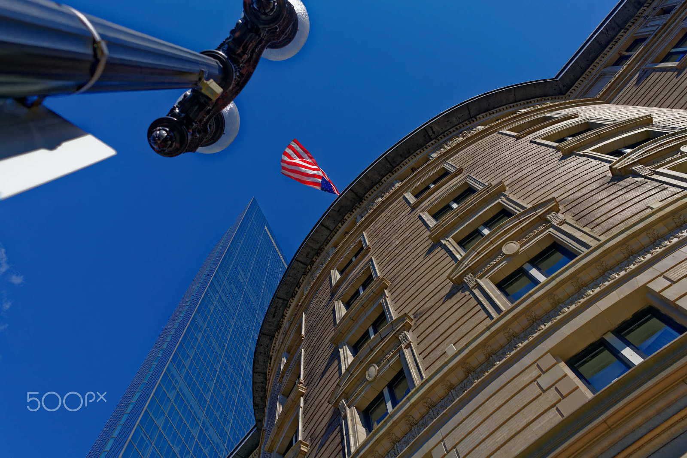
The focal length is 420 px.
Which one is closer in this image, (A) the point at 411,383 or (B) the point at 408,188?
(A) the point at 411,383

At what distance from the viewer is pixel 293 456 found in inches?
615

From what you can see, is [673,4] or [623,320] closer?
[623,320]

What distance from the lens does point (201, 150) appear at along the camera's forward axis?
45.4 feet

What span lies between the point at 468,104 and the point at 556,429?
26.5 metres

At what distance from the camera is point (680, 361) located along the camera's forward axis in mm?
7289

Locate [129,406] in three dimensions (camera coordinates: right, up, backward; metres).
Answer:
(-32.90, -27.38, -64.69)

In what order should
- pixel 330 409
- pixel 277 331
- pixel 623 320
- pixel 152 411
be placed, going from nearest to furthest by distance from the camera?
pixel 623 320
pixel 330 409
pixel 277 331
pixel 152 411

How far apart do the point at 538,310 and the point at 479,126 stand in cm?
2158

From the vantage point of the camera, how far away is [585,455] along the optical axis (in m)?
7.33

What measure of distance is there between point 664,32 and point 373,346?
106ft

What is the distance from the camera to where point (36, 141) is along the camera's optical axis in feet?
11.1

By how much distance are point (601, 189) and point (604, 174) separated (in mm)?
1106

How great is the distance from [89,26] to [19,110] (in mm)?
1029

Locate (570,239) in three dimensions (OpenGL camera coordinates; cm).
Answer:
(645, -30, -1191)

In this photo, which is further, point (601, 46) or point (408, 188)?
point (601, 46)

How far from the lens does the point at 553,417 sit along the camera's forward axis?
26.7 feet

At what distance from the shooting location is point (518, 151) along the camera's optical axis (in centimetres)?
2064

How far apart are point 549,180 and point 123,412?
237ft

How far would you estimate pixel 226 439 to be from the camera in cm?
7956

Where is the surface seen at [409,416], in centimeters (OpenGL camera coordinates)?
(170, -483, -1083)

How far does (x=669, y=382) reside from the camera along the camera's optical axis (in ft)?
23.7

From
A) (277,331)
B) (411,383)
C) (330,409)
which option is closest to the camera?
(411,383)
